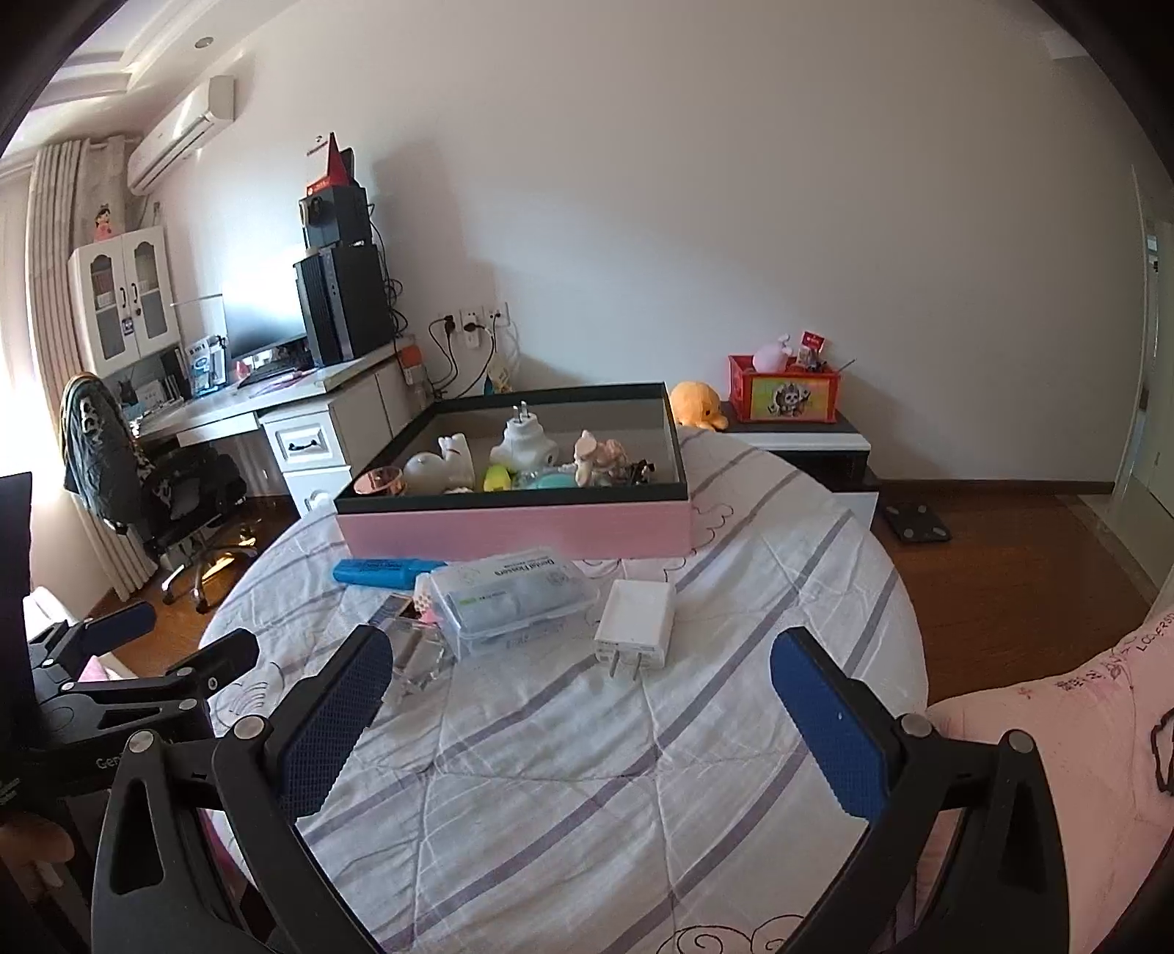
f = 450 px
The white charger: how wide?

40 millimetres.

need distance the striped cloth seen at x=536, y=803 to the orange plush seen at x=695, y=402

1166 millimetres.

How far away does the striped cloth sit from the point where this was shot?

171 millimetres.

